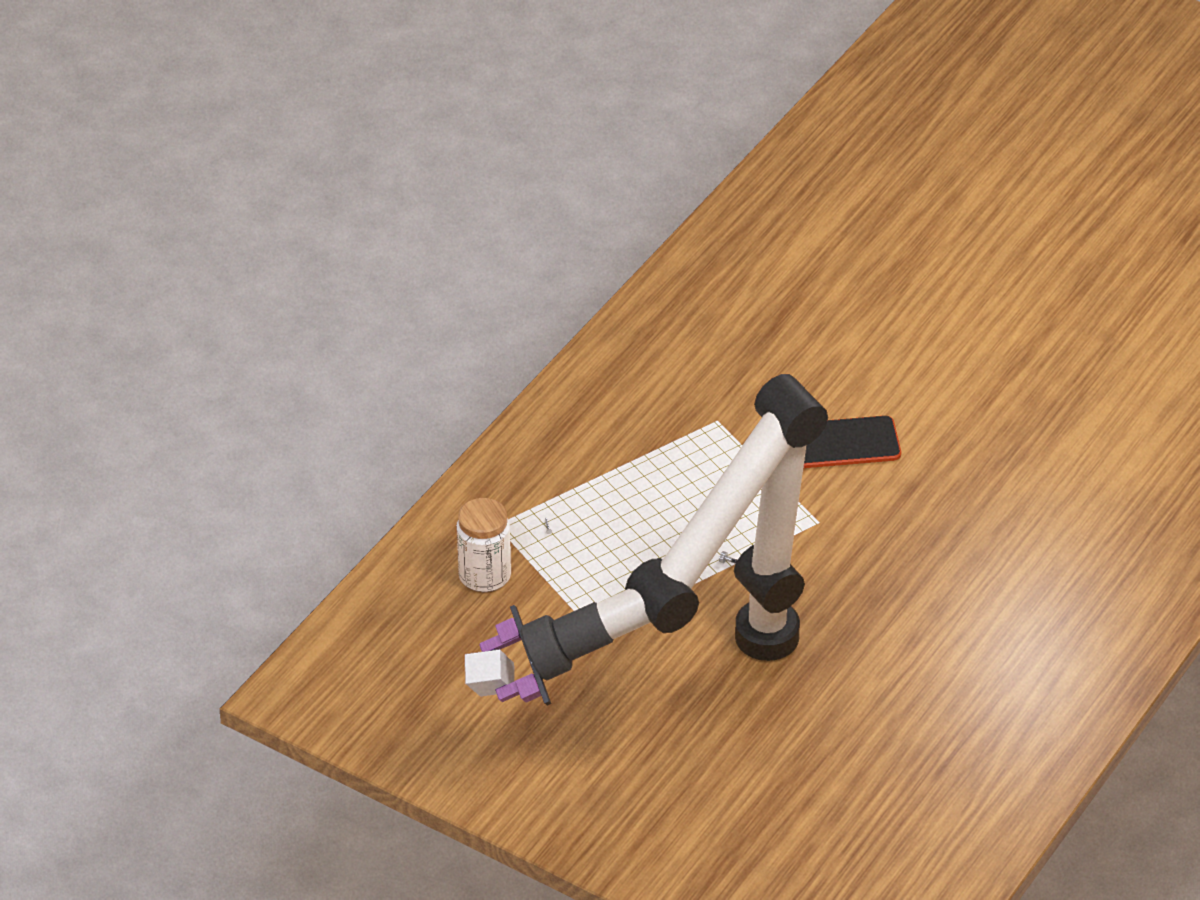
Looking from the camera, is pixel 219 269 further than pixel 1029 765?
Yes

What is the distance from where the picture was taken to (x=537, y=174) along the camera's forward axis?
636.1cm

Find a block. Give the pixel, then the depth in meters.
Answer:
(488,671), 4.519 meters

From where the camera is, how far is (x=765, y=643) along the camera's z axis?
475.5 cm

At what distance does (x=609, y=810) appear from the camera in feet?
15.138

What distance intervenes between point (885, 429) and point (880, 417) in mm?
22

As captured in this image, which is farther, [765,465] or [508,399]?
[508,399]

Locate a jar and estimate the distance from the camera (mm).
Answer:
(483, 545), 4800 mm

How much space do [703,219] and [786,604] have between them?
794 millimetres

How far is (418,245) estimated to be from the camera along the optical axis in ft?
20.478

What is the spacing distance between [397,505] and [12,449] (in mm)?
580

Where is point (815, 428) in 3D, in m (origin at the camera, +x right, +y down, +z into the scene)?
(0.242, -0.024, 4.550)

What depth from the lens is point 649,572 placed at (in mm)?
4502

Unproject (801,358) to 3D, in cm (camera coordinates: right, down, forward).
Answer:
(25.7, -11.7, 515.5)

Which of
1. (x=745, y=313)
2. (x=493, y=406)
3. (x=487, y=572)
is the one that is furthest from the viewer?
(x=493, y=406)

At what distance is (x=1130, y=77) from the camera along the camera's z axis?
5.557m

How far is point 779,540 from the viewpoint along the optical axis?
15.294ft

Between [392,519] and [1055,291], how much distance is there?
3.607ft

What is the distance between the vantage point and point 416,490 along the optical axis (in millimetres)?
5857
